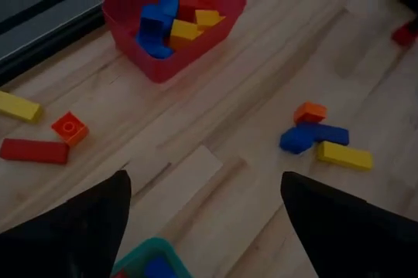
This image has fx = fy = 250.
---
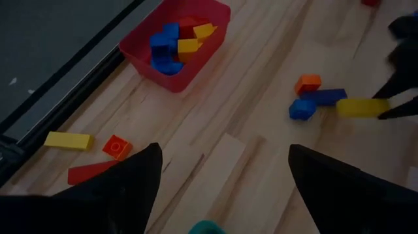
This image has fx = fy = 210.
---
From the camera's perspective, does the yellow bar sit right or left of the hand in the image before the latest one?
left
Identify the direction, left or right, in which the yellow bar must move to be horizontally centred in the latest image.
right
